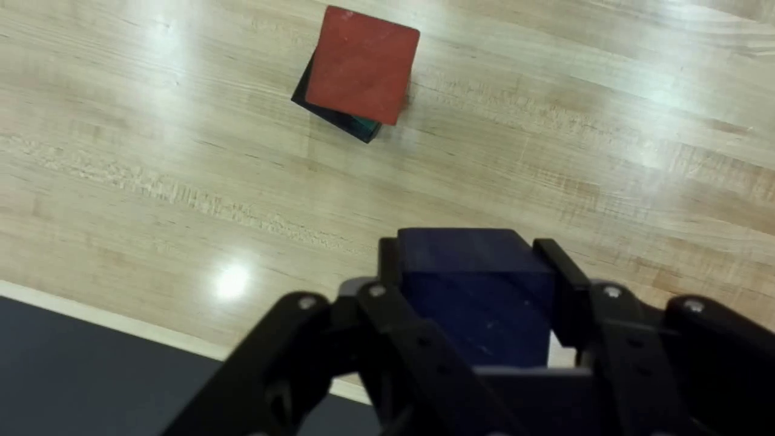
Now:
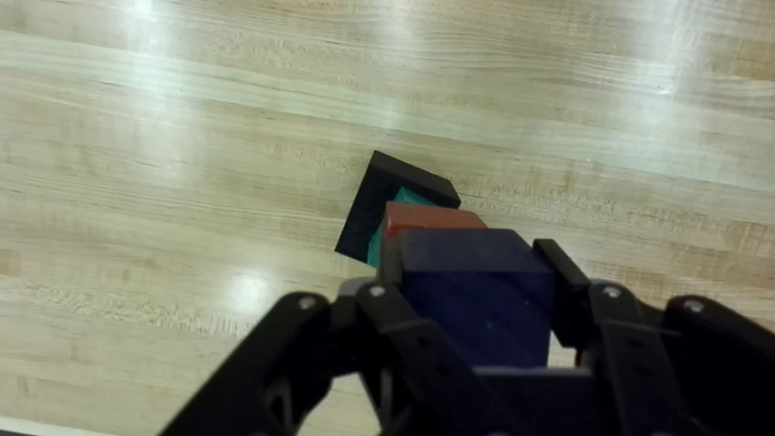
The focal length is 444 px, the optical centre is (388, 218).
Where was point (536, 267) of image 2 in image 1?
on the gripper
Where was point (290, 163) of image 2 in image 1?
[264, 37]
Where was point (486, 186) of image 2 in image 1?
[443, 80]
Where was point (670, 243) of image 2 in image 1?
[607, 155]
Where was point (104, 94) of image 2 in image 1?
out of view
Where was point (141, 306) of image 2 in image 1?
[107, 165]
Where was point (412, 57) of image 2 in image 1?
out of view
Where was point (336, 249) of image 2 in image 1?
[292, 99]
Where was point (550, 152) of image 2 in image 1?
[504, 53]
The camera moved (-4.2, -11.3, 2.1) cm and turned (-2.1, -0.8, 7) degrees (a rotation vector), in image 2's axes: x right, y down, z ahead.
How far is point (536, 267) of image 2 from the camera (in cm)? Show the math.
Same point in image 1: it moves with the camera, so can't triangulate
Estimated depth: about 14.2 cm
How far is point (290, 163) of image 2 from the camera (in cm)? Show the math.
Same point in image 1: (264, 37)
Lens distortion: small
With the camera's turn undone = (264, 37) rotated by (2.1, 0.8, -7) degrees = (246, 35)
Disparity in y = 35 - 163 = -128 px
Pixels from centre = 35 - 218 = -183 px
Depth = (focal length * move down - pixels from centre * move ahead) / disparity = (444 * (-11.3) - (-183) * 2.1) / (-128) = (-5017.2 - (-384.3)) / (-128) = -4632.9 / (-128) = 36.2 cm
